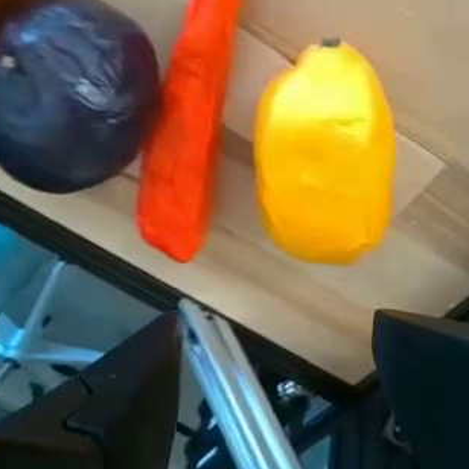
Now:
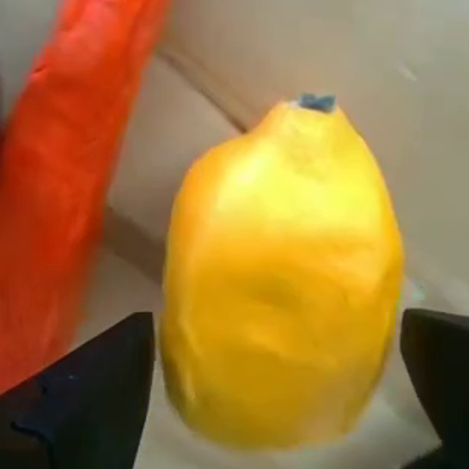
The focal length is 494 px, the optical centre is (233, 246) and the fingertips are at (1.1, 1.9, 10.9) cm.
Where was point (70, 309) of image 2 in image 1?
[208, 189]
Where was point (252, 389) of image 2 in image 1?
[307, 210]
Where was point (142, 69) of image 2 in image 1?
[233, 37]
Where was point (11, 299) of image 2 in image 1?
[175, 184]
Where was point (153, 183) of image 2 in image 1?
[248, 110]
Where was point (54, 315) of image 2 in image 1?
[199, 191]
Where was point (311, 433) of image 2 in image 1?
[349, 238]
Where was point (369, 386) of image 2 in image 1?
[379, 207]
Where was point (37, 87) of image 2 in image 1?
[177, 59]
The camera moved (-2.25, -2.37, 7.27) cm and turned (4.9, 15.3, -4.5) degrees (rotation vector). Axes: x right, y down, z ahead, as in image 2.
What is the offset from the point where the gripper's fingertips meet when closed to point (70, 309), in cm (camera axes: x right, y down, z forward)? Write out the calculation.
In image 1: (208, 189)
Lens distortion: small
With the camera's turn undone = (208, 189) rotated by (-4.9, -15.3, 4.5) degrees = (74, 223)
Disparity in y = 223 − 309 = -86 px
Pixels from centre = 223 − 246 = -23 px
Depth = (focal length × move down − pixels from centre × move ahead) ÷ disparity = (494 × (-2.37) − (-23) × 7.27) ÷ (-86) = (-1170.78 − (-167.21)) ÷ (-86) = -1003.57 ÷ (-86) = 11.7 cm
Right of the camera = (x − centre x) × depth ÷ focal length = (70 − 233) × 11.7 ÷ 494 = -3.9 cm
Down from the camera = (y − centre y) × depth ÷ focal length = (309 − 246) × 11.7 ÷ 494 = 1.5 cm
From the fingertips = (right, down, depth) − fingertips = (-3.9, 1.5, 11.7) − (1.1, 1.9, 10.9) = (-5.0, -0.4, 0.8) cm
Between the fingers? maybe
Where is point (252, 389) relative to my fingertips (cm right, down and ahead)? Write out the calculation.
In image 1: (307, 210)
Lens distortion: small
With the camera's turn undone = (307, 210) rotated by (-4.9, -15.3, 4.5) degrees = (175, 253)
Disparity in y = 253 − 389 = -136 px
Pixels from centre = 253 − 246 = 7 px
Depth = (focal length × move down − pixels from centre × move ahead) ÷ disparity = (494 × (-2.37) − 7 × 7.27) ÷ (-136) = (-1170.78 − 50.89) ÷ (-136) = -1221.67 ÷ (-136) = 9.0 cm
Right of the camera = (x − centre x) × depth ÷ focal length = (252 − 233) × 9.0 ÷ 494 = 0.3 cm
Down from the camera = (y − centre y) × depth ÷ focal length = (389 − 246) × 9.0 ÷ 494 = 2.6 cm
From the fingertips = (right, down, depth) − fingertips = (0.3, 2.6, 9.0) − (1.1, 1.9, 10.9) = (-0.8, 0.7, -1.9) cm
Between the fingers? yes
